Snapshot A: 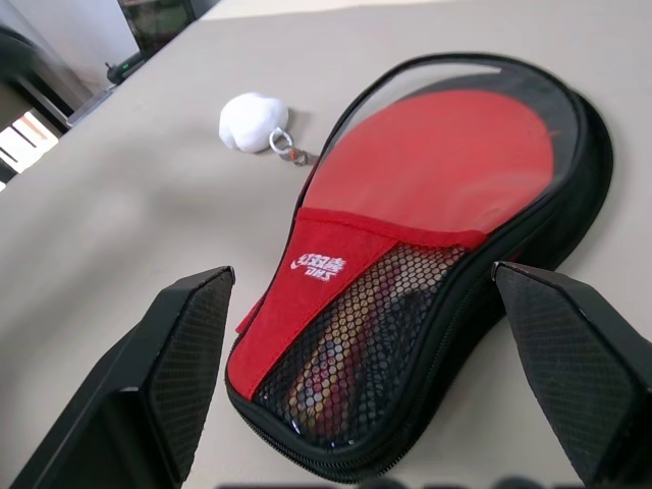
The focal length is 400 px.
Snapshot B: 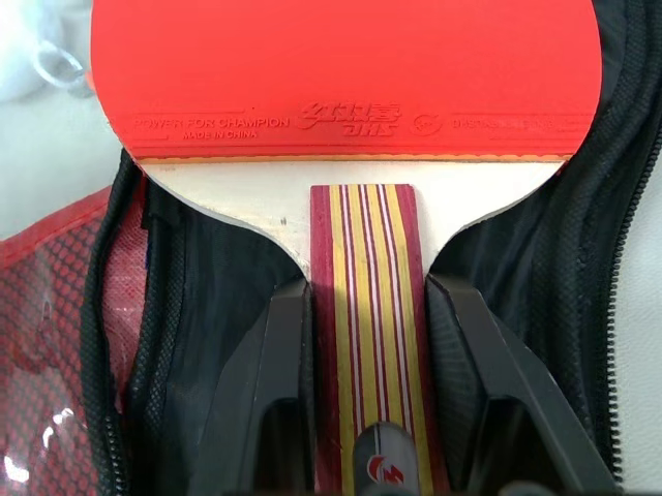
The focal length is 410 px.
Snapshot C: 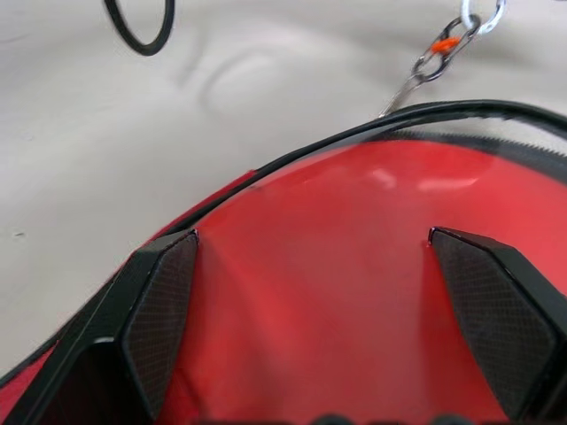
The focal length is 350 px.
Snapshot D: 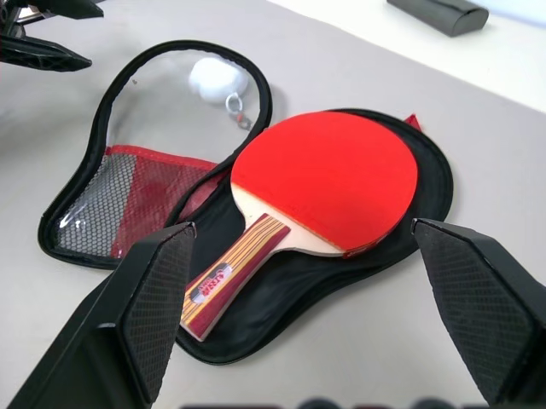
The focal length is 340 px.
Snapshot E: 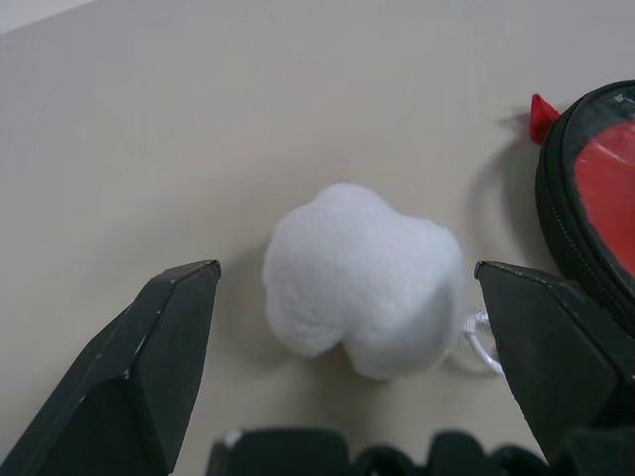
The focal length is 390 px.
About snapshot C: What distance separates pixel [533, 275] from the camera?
About 2.7 inches
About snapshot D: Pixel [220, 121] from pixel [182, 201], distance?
About 4.7 inches
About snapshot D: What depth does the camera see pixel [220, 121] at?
About 13.9 inches
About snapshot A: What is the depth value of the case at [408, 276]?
About 6.7 inches
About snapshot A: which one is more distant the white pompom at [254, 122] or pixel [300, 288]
The white pompom at [254, 122]
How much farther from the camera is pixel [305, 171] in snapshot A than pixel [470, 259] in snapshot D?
8.5 inches
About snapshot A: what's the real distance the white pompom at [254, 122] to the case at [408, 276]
About 8.7 inches
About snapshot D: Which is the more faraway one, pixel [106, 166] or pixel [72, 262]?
Pixel [106, 166]
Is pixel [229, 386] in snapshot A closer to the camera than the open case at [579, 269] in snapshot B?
No
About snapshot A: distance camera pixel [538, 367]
About 3.3 inches
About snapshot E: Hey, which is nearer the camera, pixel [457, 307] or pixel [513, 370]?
Pixel [513, 370]
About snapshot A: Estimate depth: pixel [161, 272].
About 10.9 inches
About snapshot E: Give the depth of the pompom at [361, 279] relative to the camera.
About 4.0 inches
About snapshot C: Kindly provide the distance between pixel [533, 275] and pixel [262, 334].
About 2.4 inches
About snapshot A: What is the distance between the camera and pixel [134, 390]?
About 2.3 inches
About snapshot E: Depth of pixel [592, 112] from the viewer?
About 7.0 inches
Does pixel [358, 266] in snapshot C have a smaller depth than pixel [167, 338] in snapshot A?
No
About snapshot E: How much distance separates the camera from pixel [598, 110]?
About 7.1 inches
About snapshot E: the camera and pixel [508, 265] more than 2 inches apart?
Yes
